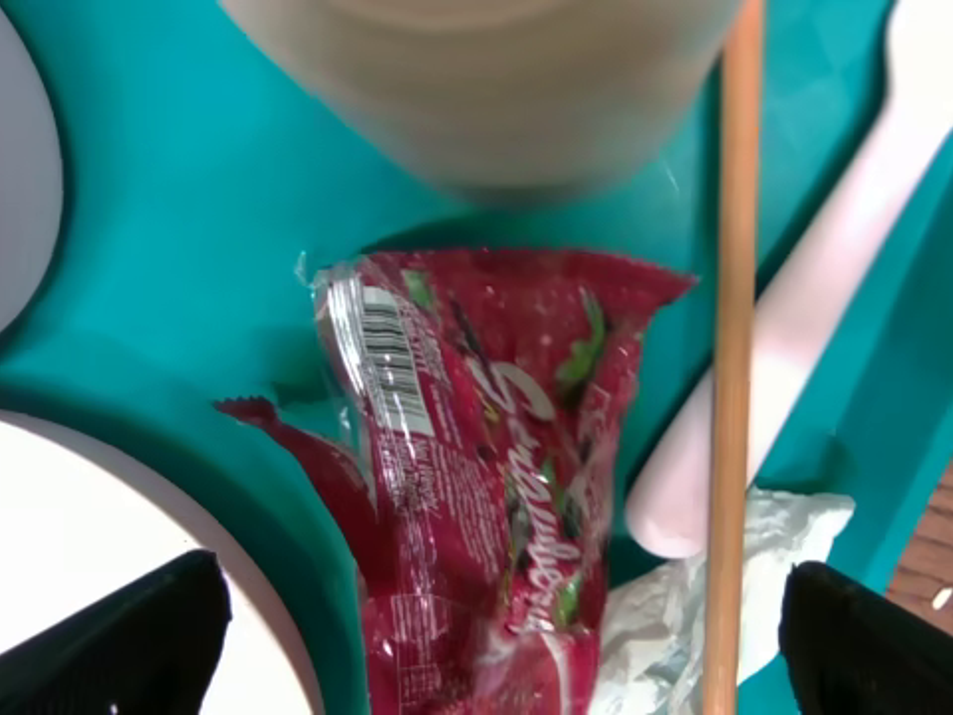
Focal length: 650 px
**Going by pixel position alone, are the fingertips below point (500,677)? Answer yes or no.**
no

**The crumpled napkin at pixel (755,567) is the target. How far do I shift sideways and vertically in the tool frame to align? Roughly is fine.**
right 55 millimeters / down 31 millimeters

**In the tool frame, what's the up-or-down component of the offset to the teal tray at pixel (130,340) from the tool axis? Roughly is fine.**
up 9 millimeters

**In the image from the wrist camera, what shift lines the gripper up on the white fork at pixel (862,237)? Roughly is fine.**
right 69 millimeters / up 39 millimeters

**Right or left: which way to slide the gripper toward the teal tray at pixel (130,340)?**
left

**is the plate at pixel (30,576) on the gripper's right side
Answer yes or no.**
no

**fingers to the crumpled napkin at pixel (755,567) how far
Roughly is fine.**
around 73 millimeters

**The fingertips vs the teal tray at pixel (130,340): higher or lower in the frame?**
lower

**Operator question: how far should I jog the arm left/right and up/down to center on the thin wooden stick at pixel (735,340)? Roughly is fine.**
right 46 millimeters / up 20 millimeters

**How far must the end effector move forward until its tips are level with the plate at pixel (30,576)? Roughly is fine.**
around 56 millimeters

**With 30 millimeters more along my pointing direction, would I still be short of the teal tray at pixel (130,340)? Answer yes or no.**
yes

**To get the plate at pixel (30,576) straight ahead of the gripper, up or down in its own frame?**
down

